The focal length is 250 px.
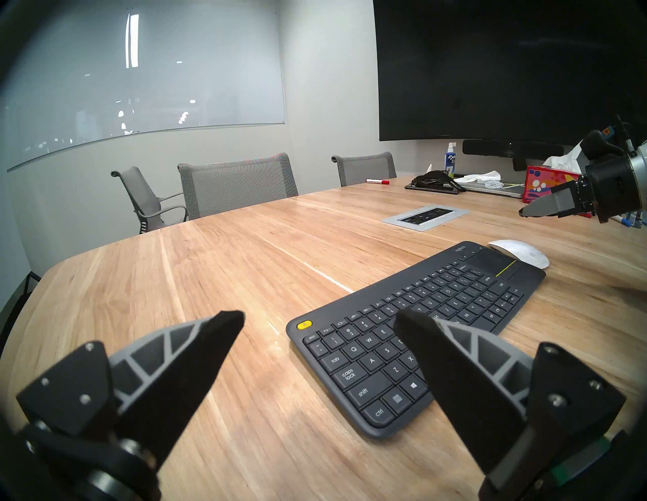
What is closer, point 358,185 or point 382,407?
point 382,407

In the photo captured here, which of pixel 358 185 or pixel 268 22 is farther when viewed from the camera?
pixel 268 22

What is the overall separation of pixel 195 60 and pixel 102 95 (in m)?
0.90

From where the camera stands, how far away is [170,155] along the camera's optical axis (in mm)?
2117

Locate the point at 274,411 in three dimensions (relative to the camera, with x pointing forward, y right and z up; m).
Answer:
(0.178, -0.038, -0.125)

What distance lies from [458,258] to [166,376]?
0.38 meters

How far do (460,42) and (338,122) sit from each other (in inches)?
46.01

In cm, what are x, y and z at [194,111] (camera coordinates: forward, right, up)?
(211.6, -121.2, 130.1)

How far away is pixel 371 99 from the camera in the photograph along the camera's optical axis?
5.514ft

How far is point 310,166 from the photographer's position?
2528 millimetres

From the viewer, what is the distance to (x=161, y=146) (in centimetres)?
204.6

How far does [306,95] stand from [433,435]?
2.65 metres

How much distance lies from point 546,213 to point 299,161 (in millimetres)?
2624

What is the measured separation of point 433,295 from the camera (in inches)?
10.71

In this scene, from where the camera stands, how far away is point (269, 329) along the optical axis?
268 mm

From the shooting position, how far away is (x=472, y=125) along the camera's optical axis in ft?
3.64

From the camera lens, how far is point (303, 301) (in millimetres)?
312

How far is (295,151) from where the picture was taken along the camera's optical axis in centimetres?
267.6

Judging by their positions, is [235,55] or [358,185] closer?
[358,185]

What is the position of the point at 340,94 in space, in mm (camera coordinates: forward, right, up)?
(1905, 141, 1268)

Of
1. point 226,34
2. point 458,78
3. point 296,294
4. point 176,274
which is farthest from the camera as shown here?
point 226,34

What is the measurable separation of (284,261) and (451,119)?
1.26 m

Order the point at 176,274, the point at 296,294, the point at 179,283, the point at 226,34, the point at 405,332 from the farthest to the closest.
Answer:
the point at 226,34
the point at 176,274
the point at 179,283
the point at 296,294
the point at 405,332
